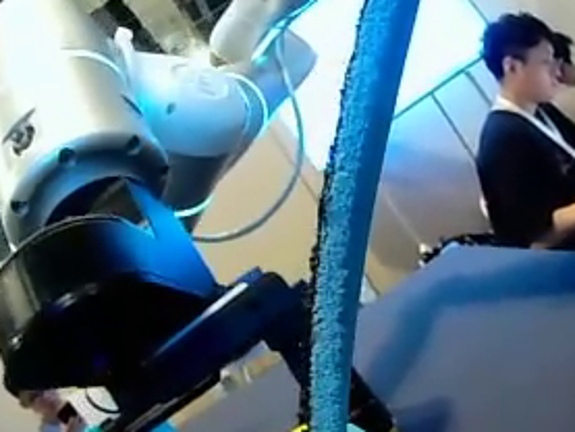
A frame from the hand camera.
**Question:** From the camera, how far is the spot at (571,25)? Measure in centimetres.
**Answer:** 203.7

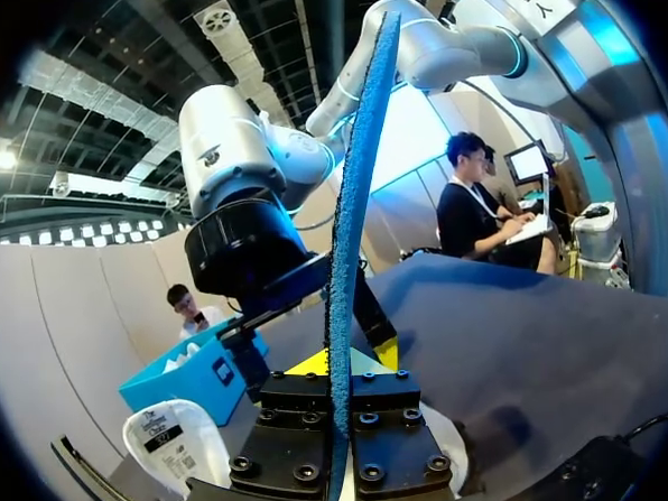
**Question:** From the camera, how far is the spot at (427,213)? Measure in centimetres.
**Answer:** 192.7

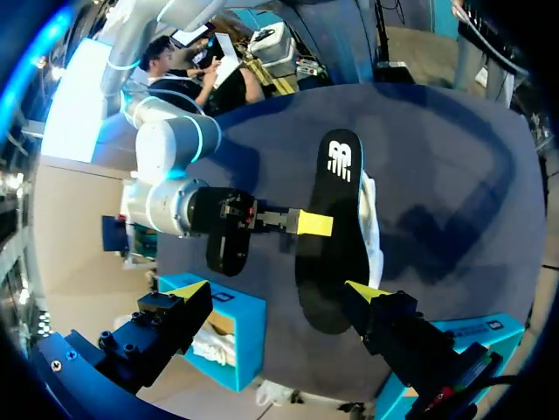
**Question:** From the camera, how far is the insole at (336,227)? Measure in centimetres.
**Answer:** 19.9

